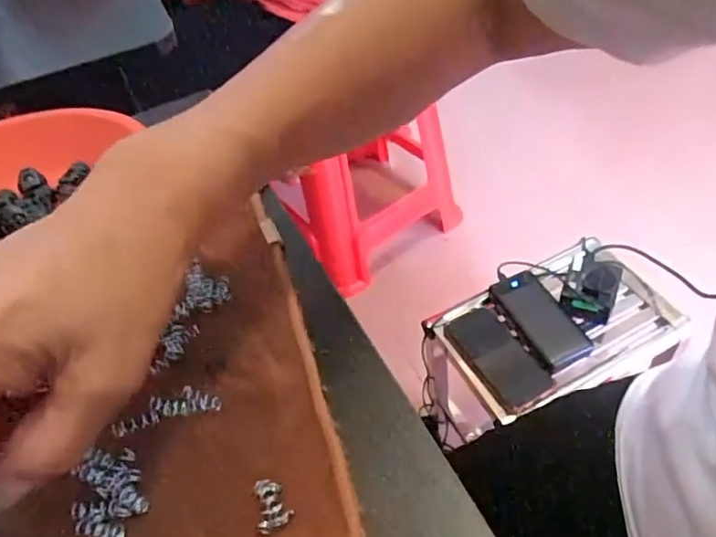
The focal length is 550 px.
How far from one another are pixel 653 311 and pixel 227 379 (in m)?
0.690

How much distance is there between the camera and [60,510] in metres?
0.229

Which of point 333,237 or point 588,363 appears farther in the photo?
point 333,237

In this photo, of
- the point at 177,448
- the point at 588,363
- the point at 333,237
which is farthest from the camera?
the point at 333,237

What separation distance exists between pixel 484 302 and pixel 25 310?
0.701 meters

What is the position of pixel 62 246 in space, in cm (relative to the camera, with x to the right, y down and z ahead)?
(-9.7, -0.7, 19.0)

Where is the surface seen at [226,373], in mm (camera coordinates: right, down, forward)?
(-61, 49, 263)

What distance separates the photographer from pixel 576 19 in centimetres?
26.7

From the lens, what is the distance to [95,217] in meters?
0.196

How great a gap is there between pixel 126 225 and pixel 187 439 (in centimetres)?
10.2

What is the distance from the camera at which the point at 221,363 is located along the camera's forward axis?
0.874 ft

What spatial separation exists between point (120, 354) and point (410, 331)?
1.168 meters

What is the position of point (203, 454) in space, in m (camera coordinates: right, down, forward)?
(-0.065, 0.079, 0.239)

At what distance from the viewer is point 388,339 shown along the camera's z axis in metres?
1.315

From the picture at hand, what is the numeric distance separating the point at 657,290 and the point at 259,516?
2.405 feet

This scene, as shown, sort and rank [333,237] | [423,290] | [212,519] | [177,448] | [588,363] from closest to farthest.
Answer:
[212,519] → [177,448] → [588,363] → [333,237] → [423,290]

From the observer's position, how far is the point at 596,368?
715mm

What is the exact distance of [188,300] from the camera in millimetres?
292

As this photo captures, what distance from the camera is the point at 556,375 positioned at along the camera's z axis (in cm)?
71.0

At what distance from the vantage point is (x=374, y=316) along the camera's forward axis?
1.303m

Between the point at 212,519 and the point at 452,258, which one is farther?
the point at 452,258

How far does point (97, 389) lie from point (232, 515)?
7.3cm

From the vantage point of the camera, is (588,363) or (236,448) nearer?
(236,448)
